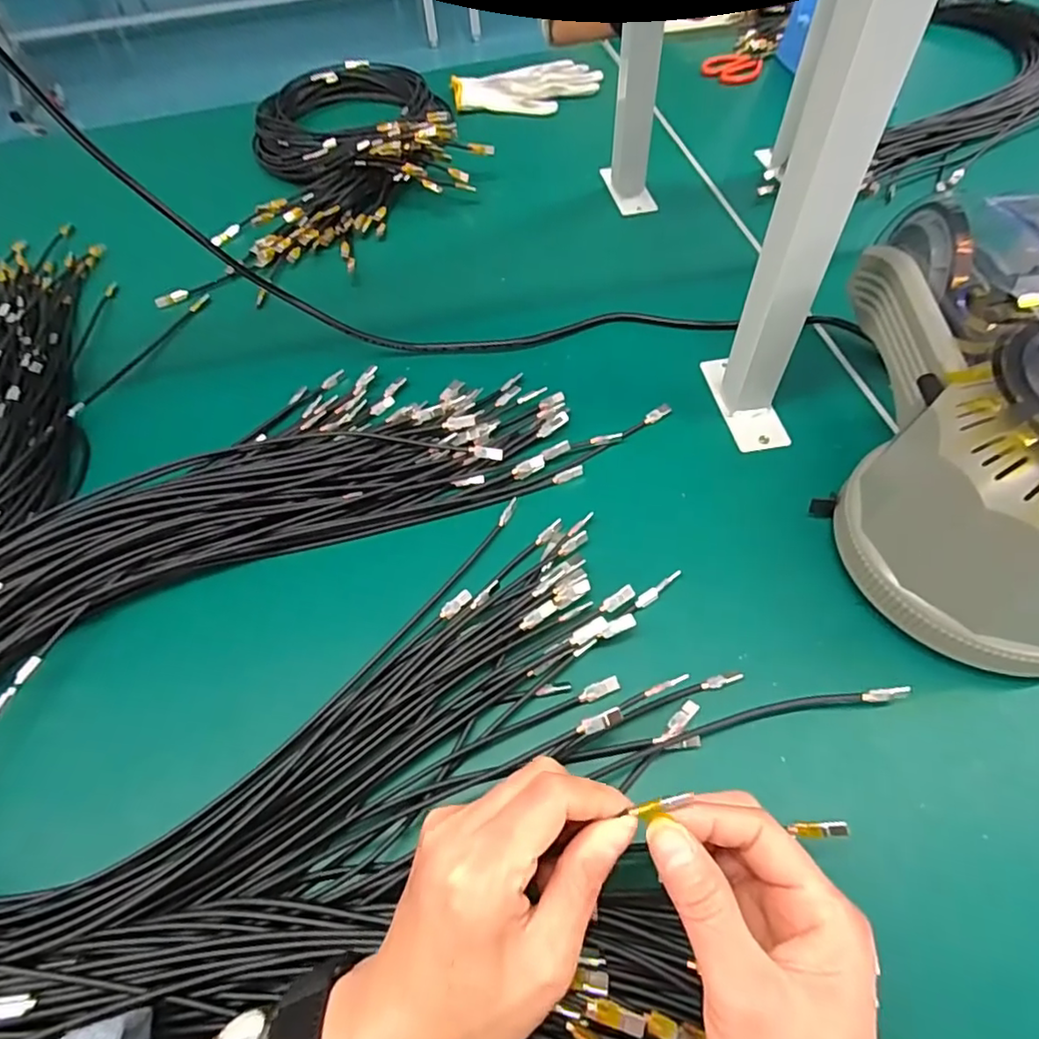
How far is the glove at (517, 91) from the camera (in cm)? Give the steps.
Endpoints: (453, 103), (602, 81)
Real size ≈ 20.4 cm
Size in the image = √((602 − 453)² + (103 − 81)²) = 151 px
Focal length ≈ 590 px
Depth = focal length × real size ÷ size in the image = 590 × 20.4 ÷ 151 = 79.7 cm
